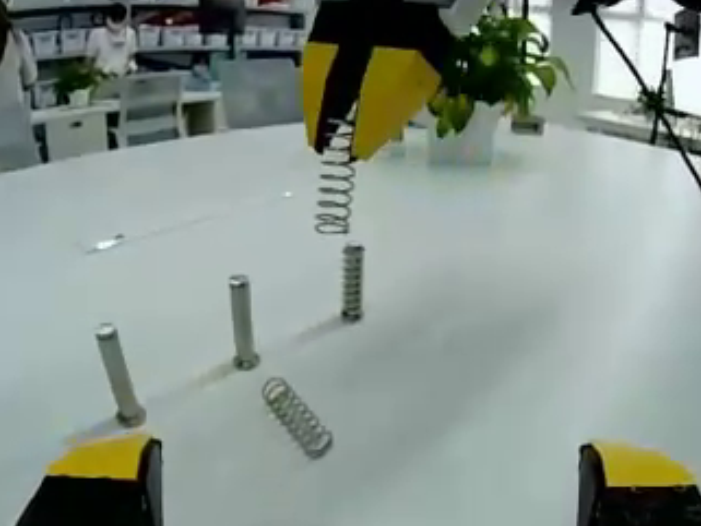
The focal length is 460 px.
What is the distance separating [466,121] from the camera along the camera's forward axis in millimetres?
793

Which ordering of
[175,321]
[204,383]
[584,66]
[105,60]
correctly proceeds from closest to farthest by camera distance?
[204,383] < [175,321] < [105,60] < [584,66]

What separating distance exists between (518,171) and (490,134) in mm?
92

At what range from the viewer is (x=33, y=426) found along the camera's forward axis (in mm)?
203

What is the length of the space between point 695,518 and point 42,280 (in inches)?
18.36

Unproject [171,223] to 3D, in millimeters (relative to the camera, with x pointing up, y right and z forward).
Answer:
(44, -209, 510)

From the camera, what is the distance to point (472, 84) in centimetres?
76.4

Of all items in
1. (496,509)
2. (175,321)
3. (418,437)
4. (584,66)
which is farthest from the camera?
(584,66)

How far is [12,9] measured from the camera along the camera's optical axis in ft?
11.496

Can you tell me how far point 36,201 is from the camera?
1.962 ft

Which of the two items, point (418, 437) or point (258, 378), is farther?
point (258, 378)

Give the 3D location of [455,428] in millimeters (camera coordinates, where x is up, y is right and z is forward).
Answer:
(-88, 54, 229)

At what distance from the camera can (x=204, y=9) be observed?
3568 mm

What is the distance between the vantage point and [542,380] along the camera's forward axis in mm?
262

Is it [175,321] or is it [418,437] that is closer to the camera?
[418,437]

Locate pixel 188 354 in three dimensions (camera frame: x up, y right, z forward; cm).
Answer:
(-6.0, -10.5, 28.3)

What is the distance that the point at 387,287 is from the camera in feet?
1.256

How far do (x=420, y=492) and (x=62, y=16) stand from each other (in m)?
5.737

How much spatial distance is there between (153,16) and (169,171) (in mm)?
5299

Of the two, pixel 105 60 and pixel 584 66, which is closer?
pixel 105 60

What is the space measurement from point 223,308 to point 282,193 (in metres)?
0.330

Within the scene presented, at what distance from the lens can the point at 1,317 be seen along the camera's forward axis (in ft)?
0.978

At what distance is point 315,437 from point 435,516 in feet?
0.236
